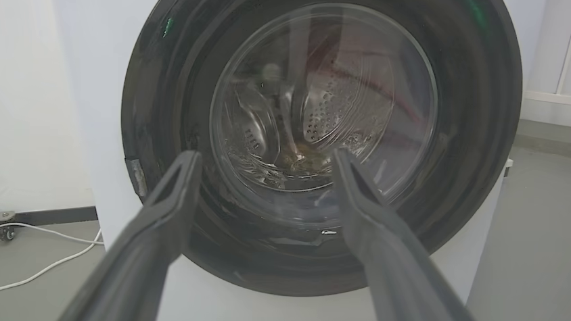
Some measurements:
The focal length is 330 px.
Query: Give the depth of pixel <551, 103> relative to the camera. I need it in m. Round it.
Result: Pixel <551, 103> lies at roughly 1.52 m from the camera.
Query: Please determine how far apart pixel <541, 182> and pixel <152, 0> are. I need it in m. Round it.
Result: Measured in 3D, the distance from pixel <541, 182> to pixel <152, 0> is 1.41 m.
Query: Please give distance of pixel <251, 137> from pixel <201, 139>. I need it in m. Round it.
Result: The distance of pixel <251, 137> from pixel <201, 139> is about 0.09 m.
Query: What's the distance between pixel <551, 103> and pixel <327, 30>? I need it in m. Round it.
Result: The Euclidean distance from pixel <551, 103> to pixel <327, 30> measures 1.60 m.
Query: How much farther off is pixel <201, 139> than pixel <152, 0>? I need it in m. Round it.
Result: The additional distance from the camera to pixel <201, 139>, beyond pixel <152, 0>, is 0.08 m.
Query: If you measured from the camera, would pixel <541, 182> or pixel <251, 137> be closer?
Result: Out of pixel <541, 182> and pixel <251, 137>, closest to the camera is pixel <251, 137>.
